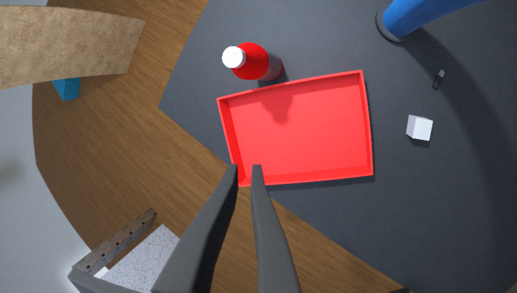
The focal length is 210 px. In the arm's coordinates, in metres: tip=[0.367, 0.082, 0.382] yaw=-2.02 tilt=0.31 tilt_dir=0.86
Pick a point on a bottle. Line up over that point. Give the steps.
Bottle: pixel (252, 62)
Where the gripper would land: (301, 113)
Offset right in the picture ≈ -0.056 m
Offset up in the picture ≈ 0.093 m
Picture right, in the arm's axes = (cos(yaw), sin(yaw)) = (cos(-2.02), sin(-2.02)) = (-0.434, -0.901)
Picture up, in the arm's axes = (-sin(yaw), cos(yaw)) = (0.901, -0.434)
Move = offset right × picture right + offset up × picture up = -0.056 × (-0.434, -0.901) + 0.093 × (0.901, -0.434) = (0.108, 0.010) m
New position = tip + move = (0.367, 0.082) + (0.108, 0.010) = (0.475, 0.092) m
Length of the move = √(0.108² + 0.010²) = 0.108 m
Lined up before the move (within 0.02 m)? 0.108 ≥ 0.02, so no
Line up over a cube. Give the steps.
Cube: pixel (419, 127)
Where the gripper would land: (301, 113)
Offset right in the picture ≈ 0.251 m
Offset up in the picture ≈ 0.001 m
Picture right, in the arm's axes = (cos(yaw), sin(yaw)) = (cos(-2.02), sin(-2.02)) = (-0.434, -0.901)
Picture up, in the arm's axes = (-sin(yaw), cos(yaw)) = (0.901, -0.434)
Move = offset right × picture right + offset up × picture up = 0.251 × (-0.434, -0.901) + 0.001 × (0.901, -0.434) = (-0.108, -0.227) m
New position = tip + move = (0.367, 0.082) + (-0.108, -0.227) = (0.259, -0.145) m
Length of the move = √((-0.108)² + (-0.227)²) = 0.251 m
Lined up before the move (within 0.02 m)? 0.251 ≥ 0.02, so no
